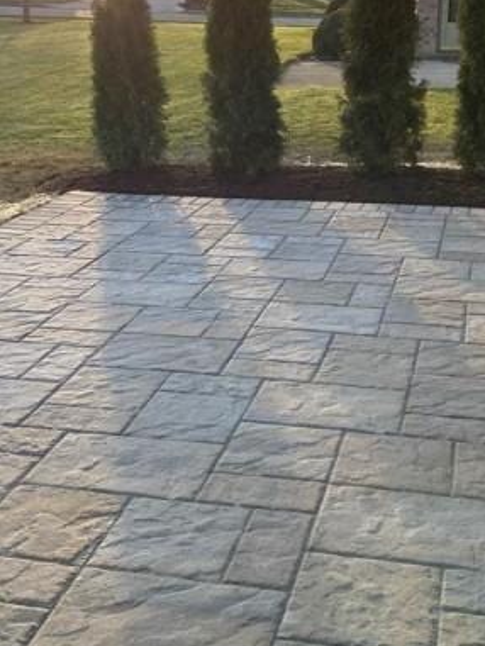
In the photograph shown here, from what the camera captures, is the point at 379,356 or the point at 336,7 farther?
the point at 336,7

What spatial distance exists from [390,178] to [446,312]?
2829 millimetres

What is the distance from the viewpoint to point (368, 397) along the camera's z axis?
364 cm

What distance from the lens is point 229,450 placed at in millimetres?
3308

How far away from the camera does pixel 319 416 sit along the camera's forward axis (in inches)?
139

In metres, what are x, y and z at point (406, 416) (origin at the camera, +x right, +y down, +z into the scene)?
(0.65, 0.36, 3.49)

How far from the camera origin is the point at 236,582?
261cm

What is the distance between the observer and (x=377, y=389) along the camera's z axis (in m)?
3.71

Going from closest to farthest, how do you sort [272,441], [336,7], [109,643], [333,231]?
[109,643], [272,441], [333,231], [336,7]

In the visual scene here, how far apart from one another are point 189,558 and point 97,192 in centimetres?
492

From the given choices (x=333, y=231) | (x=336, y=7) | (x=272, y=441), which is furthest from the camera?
(x=336, y=7)

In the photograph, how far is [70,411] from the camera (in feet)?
11.9

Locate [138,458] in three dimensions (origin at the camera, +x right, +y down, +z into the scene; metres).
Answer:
(-0.37, 0.48, 3.27)

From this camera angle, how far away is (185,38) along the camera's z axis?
2095 centimetres

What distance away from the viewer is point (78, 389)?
150 inches

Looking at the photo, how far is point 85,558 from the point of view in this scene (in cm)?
275

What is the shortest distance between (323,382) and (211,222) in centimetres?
271

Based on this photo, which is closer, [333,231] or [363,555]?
[363,555]

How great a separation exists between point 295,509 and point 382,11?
15.8 ft

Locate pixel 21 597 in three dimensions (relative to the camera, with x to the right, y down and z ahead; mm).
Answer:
(-613, 760, 2592)

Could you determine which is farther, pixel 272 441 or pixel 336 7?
pixel 336 7

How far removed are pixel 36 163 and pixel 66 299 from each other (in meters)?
4.04

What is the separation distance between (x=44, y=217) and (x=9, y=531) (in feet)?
12.9
